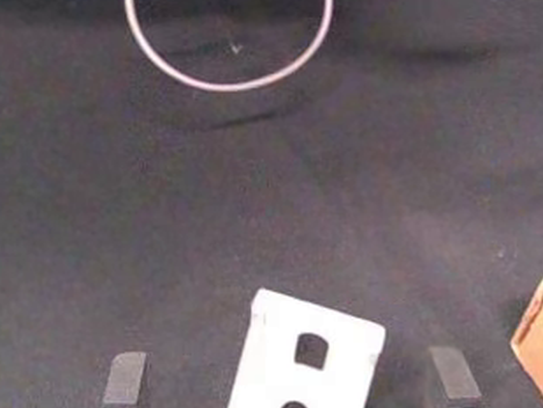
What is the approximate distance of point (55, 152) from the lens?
27.3cm

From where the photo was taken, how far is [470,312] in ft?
0.789

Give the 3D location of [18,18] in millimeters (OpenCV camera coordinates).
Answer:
(-124, -91, 326)

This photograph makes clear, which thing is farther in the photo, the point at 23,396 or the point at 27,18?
the point at 27,18

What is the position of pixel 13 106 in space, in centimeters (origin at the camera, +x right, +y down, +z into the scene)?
(-11.0, -4.2, 28.7)

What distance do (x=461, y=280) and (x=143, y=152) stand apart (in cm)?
13.0

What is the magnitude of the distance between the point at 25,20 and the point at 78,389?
7.66 inches

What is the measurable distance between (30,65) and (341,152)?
0.145 m

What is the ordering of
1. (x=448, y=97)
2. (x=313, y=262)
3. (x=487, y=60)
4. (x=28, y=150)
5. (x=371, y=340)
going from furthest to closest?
(x=487, y=60) > (x=448, y=97) > (x=28, y=150) > (x=313, y=262) > (x=371, y=340)

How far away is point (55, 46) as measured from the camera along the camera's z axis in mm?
314

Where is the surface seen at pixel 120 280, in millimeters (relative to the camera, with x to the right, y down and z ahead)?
(-52, 26, 237)

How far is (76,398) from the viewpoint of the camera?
210 millimetres

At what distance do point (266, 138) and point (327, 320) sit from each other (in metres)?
0.117

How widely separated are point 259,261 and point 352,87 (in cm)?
10.6

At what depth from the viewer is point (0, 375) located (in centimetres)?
21.2

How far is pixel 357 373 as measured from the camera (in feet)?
0.636

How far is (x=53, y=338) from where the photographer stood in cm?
22.2

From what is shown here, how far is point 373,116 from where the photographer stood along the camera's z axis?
300mm

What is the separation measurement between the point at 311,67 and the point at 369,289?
120 mm

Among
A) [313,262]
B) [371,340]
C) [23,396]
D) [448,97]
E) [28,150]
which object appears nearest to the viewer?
[371,340]

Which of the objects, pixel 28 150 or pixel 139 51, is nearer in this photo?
pixel 28 150

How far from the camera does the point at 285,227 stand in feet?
0.845
